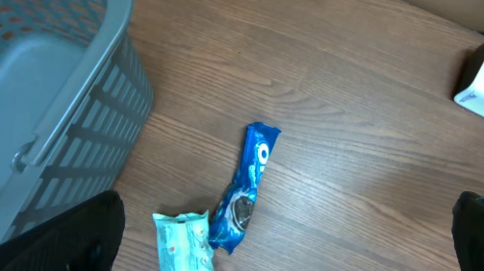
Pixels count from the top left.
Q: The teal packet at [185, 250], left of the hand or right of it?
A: Confirmed: left.
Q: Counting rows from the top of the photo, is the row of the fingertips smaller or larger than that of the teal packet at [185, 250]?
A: The row number is smaller for the fingertips.
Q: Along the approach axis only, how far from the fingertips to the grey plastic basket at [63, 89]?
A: 0.125 metres forward.
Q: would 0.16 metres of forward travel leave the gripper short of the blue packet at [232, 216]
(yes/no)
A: Yes.
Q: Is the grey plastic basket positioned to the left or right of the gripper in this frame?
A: left
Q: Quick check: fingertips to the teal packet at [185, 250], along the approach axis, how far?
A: Looks like 0.208 metres.
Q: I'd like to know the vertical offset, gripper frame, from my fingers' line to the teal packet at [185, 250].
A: Just 0.286 metres down.
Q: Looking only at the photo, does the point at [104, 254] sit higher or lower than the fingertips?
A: The point at [104, 254] is lower in the photo.
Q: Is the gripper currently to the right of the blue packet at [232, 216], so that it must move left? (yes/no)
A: Yes.
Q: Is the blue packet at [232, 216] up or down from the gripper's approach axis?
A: Move the gripper down.
